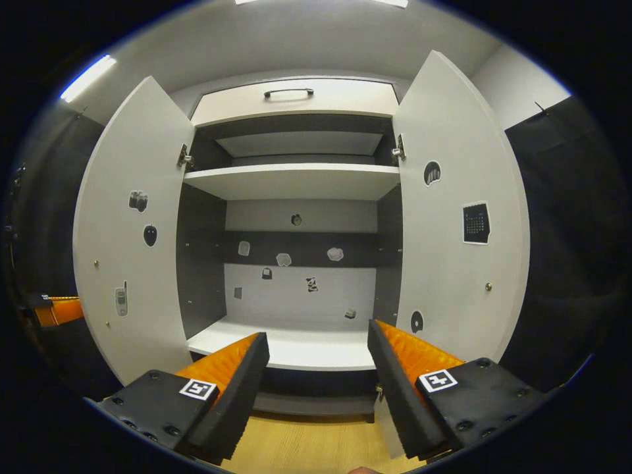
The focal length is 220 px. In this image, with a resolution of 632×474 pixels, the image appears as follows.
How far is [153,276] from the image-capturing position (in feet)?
0.995

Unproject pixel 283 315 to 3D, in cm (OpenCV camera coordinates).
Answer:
(-10.1, 27.9, 61.0)

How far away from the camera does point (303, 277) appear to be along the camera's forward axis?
24.36 inches

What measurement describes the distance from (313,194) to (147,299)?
1.597 feet

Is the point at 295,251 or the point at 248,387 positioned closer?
the point at 248,387

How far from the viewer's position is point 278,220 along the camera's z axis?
0.627 metres

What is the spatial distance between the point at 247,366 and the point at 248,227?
571 millimetres

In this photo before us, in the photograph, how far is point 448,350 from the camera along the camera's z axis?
0.163 meters

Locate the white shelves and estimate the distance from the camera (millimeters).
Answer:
(292, 181), 437 millimeters

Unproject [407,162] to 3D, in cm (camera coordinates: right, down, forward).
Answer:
(15.6, -14.5, 31.7)

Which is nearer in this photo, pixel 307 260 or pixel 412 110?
pixel 412 110

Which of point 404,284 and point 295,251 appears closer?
point 404,284

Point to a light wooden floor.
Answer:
(311, 451)

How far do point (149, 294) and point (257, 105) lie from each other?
48.1cm

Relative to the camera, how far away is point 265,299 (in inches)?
24.06

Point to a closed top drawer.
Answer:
(294, 99)

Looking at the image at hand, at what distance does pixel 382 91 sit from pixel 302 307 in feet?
2.300

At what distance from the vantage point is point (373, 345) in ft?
0.403

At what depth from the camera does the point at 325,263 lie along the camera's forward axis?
0.623 meters

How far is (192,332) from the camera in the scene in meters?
0.417
